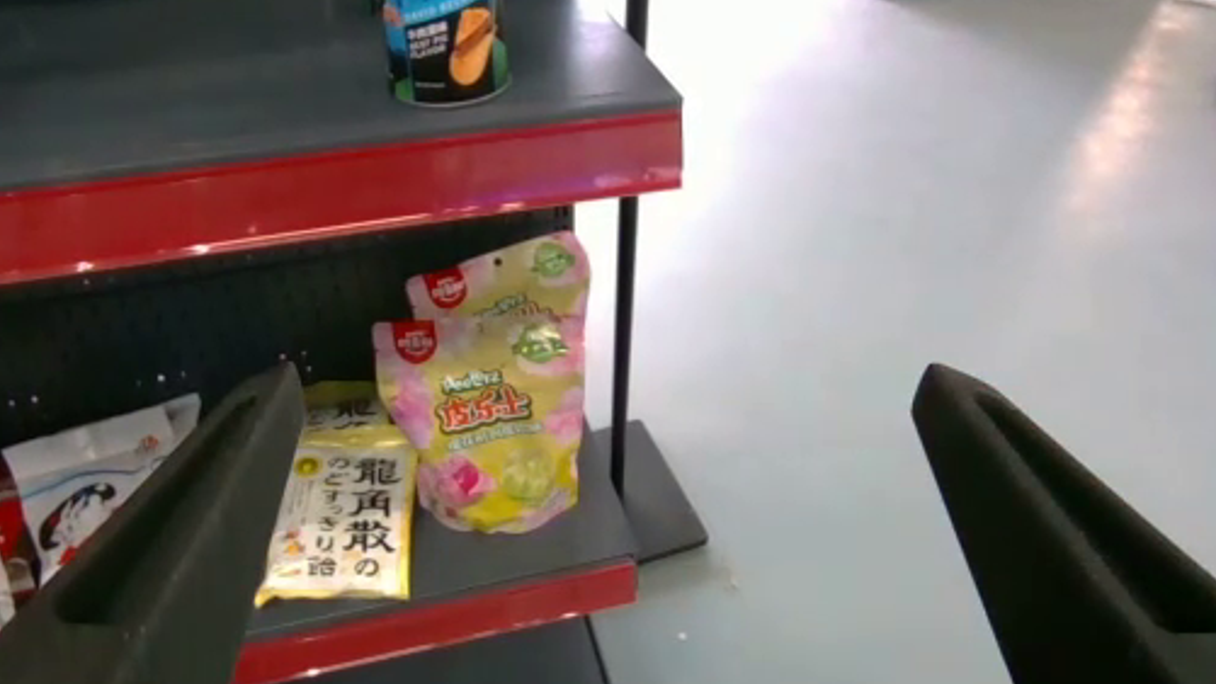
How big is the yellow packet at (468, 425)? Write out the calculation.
True span ≈ 15.3 cm
Opposite edges: (401, 428), (581, 422)
Span in the image = √((581 − 401)² + (428 − 422)²) = 180 px
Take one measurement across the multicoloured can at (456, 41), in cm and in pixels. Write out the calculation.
True span ≈ 5.7 cm
Opposite edges: (386, 46), (500, 39)
Span in the image = √((500 − 386)² + (46 − 39)²) = 114 px
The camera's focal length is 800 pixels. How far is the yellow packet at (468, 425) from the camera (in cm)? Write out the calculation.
Depth = focal length × true span / span in the image = 800 × 15.3 / 180 = 68.0 cm
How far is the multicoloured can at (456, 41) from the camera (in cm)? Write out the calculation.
Depth = focal length × true span / span in the image = 800 × 5.7 / 114 = 40.0 cm
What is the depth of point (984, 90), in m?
2.656
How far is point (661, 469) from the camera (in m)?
1.471
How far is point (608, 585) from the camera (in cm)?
72.8
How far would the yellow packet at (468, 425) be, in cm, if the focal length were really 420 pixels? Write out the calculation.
Depth = focal length × true span / span in the image = 420 × 15.3 / 180 = 35.7 cm
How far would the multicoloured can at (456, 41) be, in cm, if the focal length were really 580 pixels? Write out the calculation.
Depth = focal length × true span / span in the image = 580 × 5.7 / 114 = 29.0 cm
